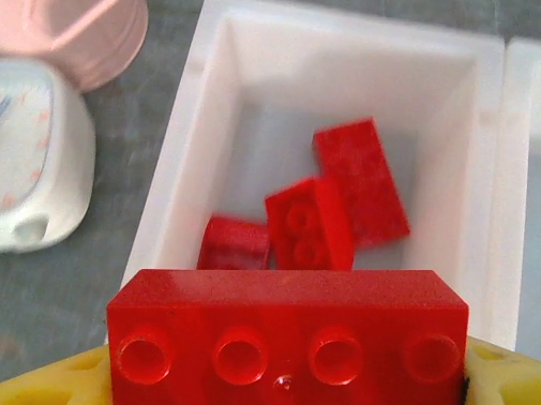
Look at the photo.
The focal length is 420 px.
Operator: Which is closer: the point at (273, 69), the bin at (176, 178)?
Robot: The bin at (176, 178) sits closer.
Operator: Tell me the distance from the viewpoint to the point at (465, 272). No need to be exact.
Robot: Around 14 cm.
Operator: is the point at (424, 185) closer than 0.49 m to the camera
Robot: yes
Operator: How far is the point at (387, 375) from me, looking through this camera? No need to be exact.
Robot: 6 cm or so.
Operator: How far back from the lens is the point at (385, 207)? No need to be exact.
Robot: 20 cm, roughly.
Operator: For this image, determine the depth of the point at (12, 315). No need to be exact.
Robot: Somewhere near 22 cm.
